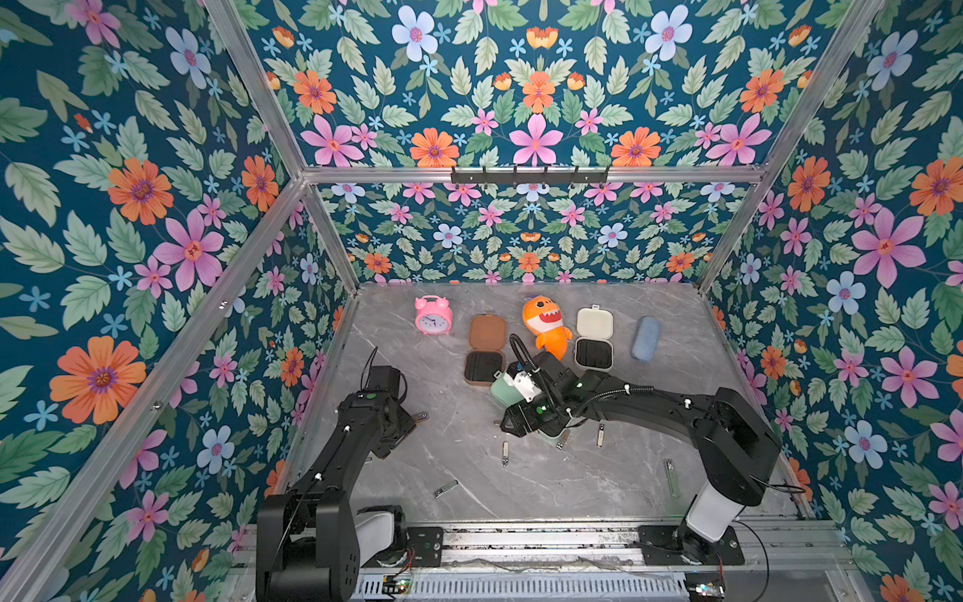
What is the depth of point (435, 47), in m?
0.74
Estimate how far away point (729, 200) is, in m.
1.03
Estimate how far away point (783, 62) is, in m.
0.78
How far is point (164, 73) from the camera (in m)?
0.60
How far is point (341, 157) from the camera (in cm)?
92.4
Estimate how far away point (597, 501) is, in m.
0.81
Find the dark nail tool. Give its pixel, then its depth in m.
(449, 485), 0.833 m
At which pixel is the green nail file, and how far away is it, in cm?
(672, 482), 82.9 cm
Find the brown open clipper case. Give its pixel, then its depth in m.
(484, 359), 1.034 m
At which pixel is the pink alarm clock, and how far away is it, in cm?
(434, 314), 104.4 cm
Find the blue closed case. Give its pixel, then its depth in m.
(649, 329), 1.092 m
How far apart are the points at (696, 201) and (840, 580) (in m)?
0.91
